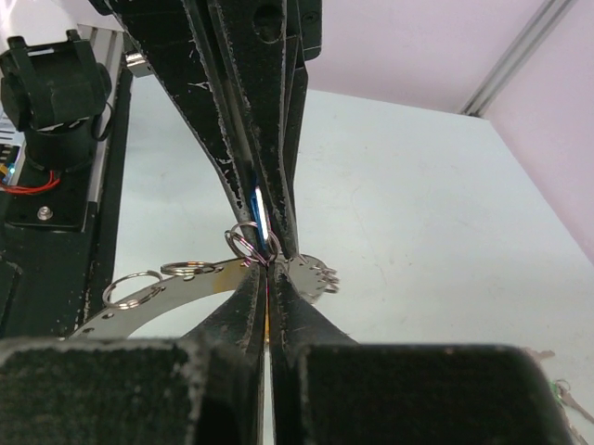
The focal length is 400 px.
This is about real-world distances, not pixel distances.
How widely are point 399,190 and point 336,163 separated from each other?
10.4cm

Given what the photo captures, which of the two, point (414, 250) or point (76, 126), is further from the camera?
point (414, 250)

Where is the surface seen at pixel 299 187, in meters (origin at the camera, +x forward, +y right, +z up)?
(0.548, 0.002, 0.047)

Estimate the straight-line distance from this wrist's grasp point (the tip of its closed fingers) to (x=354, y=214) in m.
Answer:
0.41

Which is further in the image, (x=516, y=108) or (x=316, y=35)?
(x=516, y=108)

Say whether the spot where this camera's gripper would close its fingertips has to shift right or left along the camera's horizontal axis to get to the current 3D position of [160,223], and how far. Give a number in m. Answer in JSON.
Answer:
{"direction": "left", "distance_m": 0.143}

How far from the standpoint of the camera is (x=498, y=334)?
0.50 meters

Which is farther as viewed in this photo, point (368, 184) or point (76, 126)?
point (368, 184)

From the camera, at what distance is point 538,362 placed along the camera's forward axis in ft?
1.62

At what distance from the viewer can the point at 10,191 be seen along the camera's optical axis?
389 millimetres

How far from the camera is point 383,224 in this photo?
555mm

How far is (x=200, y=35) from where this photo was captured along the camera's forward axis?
0.336 feet

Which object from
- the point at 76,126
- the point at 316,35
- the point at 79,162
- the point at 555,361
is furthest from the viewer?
the point at 555,361

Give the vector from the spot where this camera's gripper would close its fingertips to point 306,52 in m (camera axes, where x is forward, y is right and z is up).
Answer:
(0.014, 0.015, 0.087)

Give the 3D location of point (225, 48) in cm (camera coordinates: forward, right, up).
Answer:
(10.5, -1.9, 4.6)

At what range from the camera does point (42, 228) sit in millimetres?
380

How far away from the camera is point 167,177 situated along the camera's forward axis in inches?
19.02

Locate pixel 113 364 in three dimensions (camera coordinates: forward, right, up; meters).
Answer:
(0.032, -0.015, -0.012)

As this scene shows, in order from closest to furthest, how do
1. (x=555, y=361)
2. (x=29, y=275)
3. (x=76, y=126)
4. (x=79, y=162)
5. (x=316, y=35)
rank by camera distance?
1. (x=316, y=35)
2. (x=29, y=275)
3. (x=76, y=126)
4. (x=79, y=162)
5. (x=555, y=361)

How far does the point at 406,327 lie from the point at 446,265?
0.13 m

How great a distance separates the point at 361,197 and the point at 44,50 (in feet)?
1.35

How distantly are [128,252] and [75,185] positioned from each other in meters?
0.10

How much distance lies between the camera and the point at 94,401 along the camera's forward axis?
30mm

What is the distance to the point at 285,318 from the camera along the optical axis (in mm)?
89

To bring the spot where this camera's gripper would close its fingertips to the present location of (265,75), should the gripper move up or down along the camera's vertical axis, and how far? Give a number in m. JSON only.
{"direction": "up", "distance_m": 0.058}

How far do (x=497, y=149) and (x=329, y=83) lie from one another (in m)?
0.35

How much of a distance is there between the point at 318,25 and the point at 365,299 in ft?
1.18
